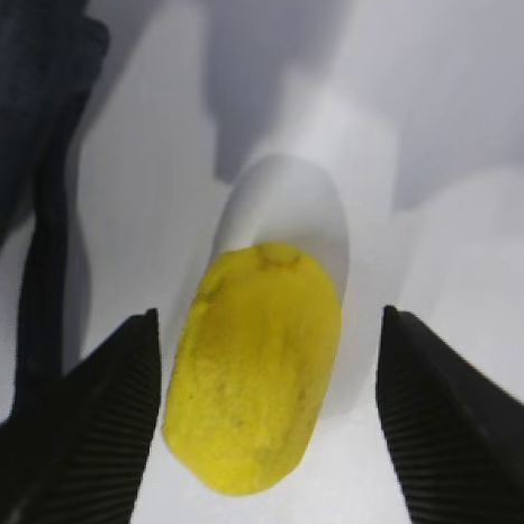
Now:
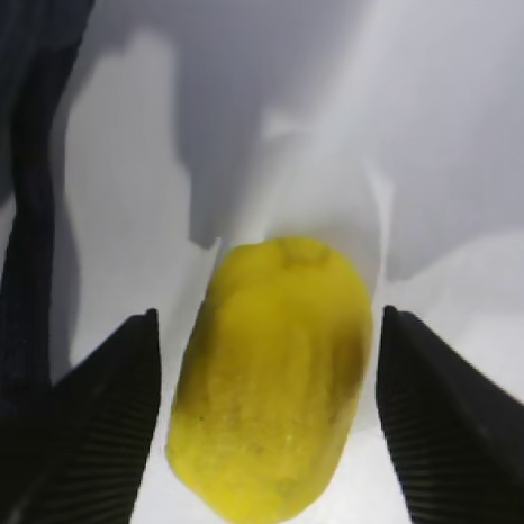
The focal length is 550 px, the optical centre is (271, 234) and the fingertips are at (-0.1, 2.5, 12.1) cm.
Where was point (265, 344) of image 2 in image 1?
[244, 332]
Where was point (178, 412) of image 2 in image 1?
[172, 392]
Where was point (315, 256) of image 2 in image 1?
[288, 260]
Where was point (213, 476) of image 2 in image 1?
[200, 447]
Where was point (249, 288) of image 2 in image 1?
[231, 286]
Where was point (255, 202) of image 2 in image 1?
[241, 215]
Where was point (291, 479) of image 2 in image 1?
[266, 447]
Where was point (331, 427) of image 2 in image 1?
[300, 403]
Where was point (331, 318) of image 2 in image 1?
[300, 311]
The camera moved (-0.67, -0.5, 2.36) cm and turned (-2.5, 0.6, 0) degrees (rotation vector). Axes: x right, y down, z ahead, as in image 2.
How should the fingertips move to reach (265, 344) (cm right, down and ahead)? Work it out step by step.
In image 1: (244, 332)
Lens distortion: small
With the camera's turn undone = (244, 332) rotated by (2.5, -0.6, 0) degrees = (238, 307)
Shift in y = 307 - 344 = -37 px
Pixels from centre = 307 - 234 = 73 px
Depth = (focal length · move down - pixels from centre · move ahead) / shift = (550 · (-0.5) - 73 · 2.36) / (-37) = (-275 - 172.28) / (-37) = -447.28 / (-37) = 12.1 cm
Right of the camera = (x - centre x) · depth / focal length = (265 - 271) · 12.1 / 550 = -0.1 cm
Down from the camera = (y - centre y) · depth / focal length = (344 - 234) · 12.1 / 550 = 2.4 cm
Offset = (right, down, depth) - fingertips = (-0.1, 2.4, 12.1) - (-0.1, 2.5, 12.1) = (0.0, -0.1, 0.0) cm
Between the fingers? yes
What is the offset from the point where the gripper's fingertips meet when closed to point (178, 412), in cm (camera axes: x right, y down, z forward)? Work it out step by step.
In image 1: (172, 392)
Lens distortion: small
With the camera's turn undone = (172, 392) rotated by (2.5, -0.6, 0) degrees = (167, 367)
Shift in y = 367 - 412 = -45 px
Pixels from centre = 367 - 234 = 133 px
Depth = (focal length · move down - pixels from centre · move ahead) / shift = (550 · (-0.5) - 133 · 2.36) / (-45) = (-275 - 313.88) / (-45) = -588.88 / (-45) = 13.1 cm
Right of the camera = (x - centre x) · depth / focal length = (178 - 271) · 13.1 / 550 = -2.2 cm
Down from the camera = (y - centre y) · depth / focal length = (412 - 234) · 13.1 / 550 = 4.2 cm
Offset = (right, down, depth) - fingertips = (-2.2, 4.2, 13.1) - (-0.1, 2.5, 12.1) = (-2.1, 1.7, 1.0) cm
Between the fingers? no
